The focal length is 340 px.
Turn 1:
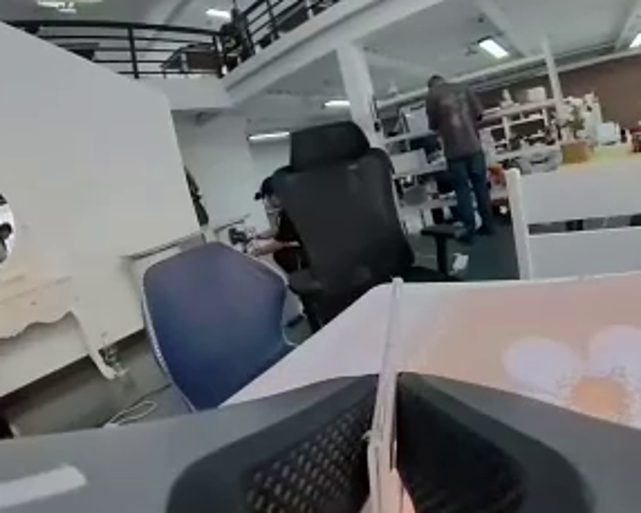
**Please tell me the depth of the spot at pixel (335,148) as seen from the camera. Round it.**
~1.4 m

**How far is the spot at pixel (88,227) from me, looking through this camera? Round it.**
~2.4 m

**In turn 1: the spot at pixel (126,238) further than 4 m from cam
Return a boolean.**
False

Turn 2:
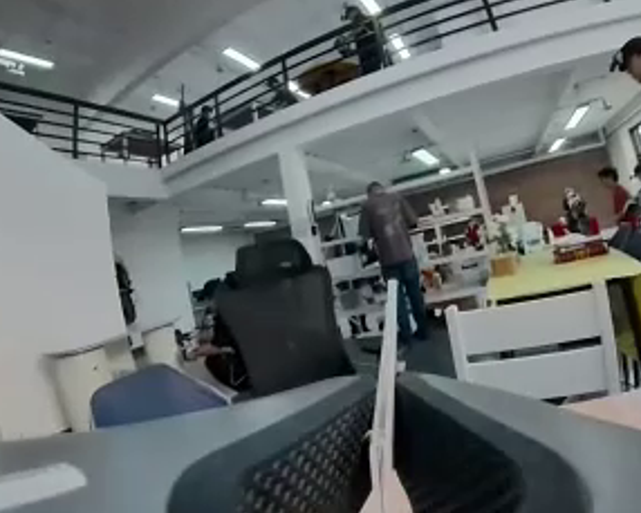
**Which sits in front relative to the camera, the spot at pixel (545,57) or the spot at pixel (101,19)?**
The spot at pixel (545,57)

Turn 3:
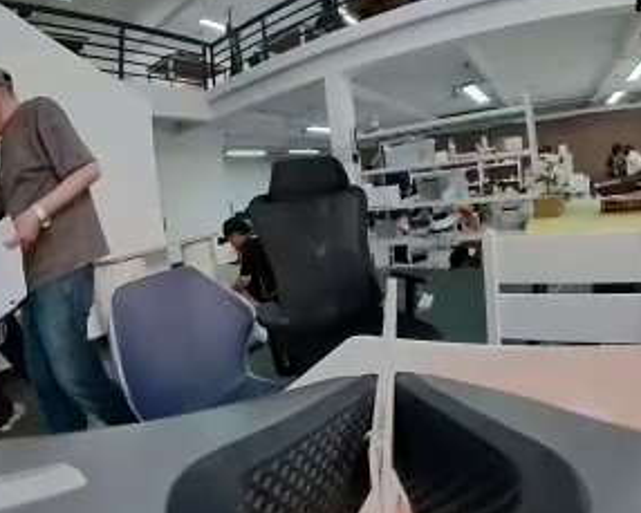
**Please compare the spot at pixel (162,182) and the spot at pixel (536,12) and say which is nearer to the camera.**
The spot at pixel (536,12)

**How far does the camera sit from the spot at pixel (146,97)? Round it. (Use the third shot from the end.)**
~2.8 m

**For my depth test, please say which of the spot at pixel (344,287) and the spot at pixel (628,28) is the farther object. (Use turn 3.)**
The spot at pixel (628,28)

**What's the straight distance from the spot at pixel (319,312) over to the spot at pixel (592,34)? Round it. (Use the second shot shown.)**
~3.4 m

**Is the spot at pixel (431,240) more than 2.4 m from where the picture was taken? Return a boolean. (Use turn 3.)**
True

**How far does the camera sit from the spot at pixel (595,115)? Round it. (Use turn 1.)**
~4.7 m

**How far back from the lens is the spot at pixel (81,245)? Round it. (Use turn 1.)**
~2.3 m

